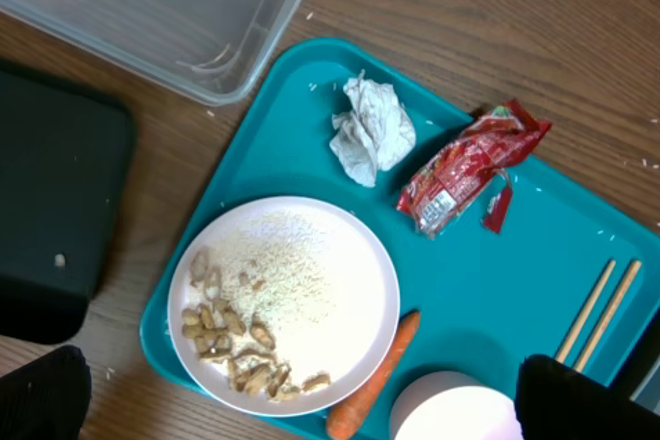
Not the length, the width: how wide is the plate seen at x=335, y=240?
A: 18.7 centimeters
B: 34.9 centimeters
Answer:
A
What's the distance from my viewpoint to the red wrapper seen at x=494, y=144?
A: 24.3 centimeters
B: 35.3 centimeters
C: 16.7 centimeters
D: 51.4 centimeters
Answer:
B
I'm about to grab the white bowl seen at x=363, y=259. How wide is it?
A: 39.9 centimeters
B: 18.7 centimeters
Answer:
B
